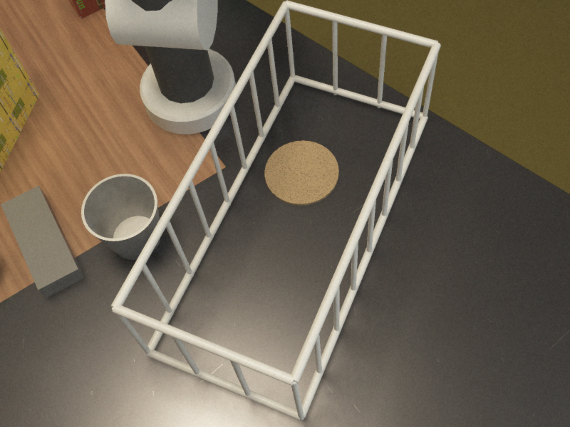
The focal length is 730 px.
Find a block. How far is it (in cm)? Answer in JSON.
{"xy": [42, 242], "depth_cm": 84.0}
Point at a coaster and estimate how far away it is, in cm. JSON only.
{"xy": [301, 173], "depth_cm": 88.6}
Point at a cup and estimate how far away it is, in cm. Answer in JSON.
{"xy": [122, 213], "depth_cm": 86.2}
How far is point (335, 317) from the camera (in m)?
0.744
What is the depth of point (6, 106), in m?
0.907
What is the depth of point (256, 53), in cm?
79.9
